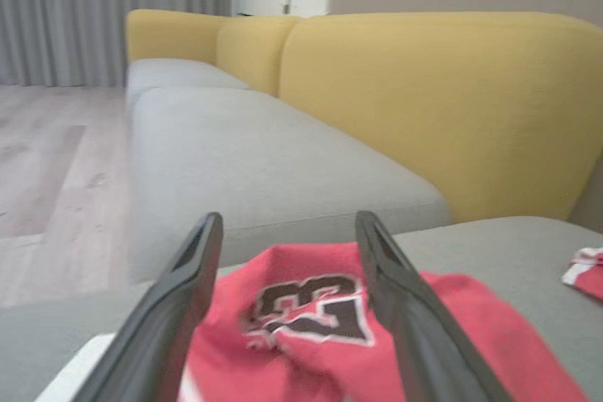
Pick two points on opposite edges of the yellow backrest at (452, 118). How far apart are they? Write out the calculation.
Actual span ~ 43.7 cm
Edges: (452, 13), (452, 212)
Span in the image = 212 - 13 = 199 px
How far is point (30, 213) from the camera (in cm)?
104.9
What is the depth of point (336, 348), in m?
0.186
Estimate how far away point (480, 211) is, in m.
0.659
